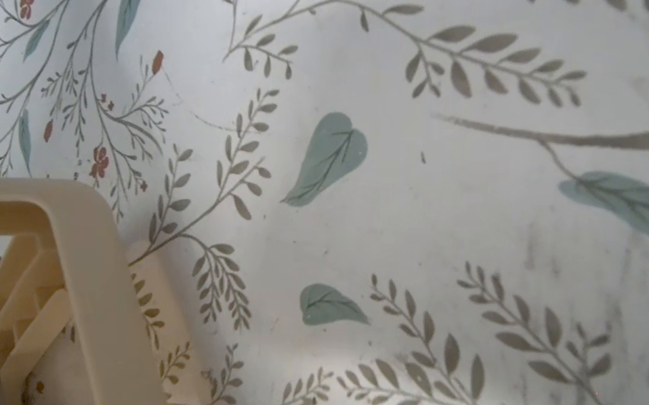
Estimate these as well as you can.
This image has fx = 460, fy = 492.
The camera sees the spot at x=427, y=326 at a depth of 11.2 centimeters.
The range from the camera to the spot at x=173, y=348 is 16.9 centimeters.
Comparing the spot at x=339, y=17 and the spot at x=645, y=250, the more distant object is the spot at x=339, y=17.
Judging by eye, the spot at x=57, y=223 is 14.7 centimeters from the camera.
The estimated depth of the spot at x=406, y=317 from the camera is 11.5 centimeters.
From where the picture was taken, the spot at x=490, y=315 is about 10.3 centimeters away.
